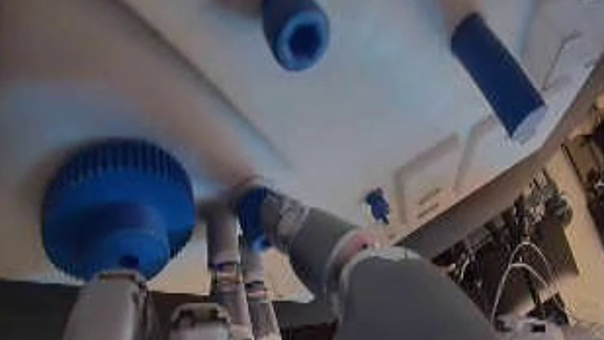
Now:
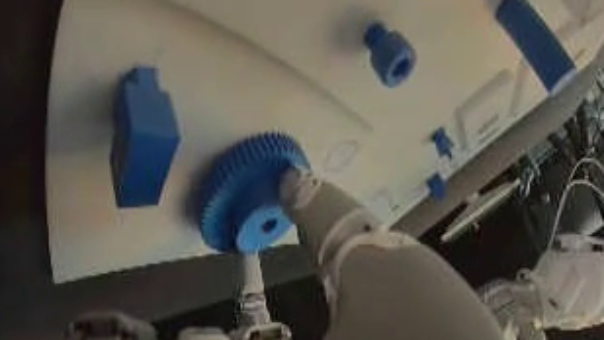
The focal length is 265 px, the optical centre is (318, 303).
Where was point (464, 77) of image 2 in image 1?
[407, 125]
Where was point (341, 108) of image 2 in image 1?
[241, 124]
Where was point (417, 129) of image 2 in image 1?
[349, 185]
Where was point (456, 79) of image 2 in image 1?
[398, 125]
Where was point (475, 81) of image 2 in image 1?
[421, 136]
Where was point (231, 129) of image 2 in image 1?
[89, 121]
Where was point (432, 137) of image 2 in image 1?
[368, 198]
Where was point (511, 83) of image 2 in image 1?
[457, 153]
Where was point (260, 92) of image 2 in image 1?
[126, 74]
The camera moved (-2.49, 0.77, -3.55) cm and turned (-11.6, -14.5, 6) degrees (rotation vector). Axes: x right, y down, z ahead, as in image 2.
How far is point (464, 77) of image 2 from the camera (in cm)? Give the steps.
In image 1: (407, 125)
Lens distortion: too large to triangulate
Depth by eye: about 13.3 cm
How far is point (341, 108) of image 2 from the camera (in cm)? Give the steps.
In image 1: (241, 124)
Lens distortion: too large to triangulate
Depth by eye: about 11.8 cm
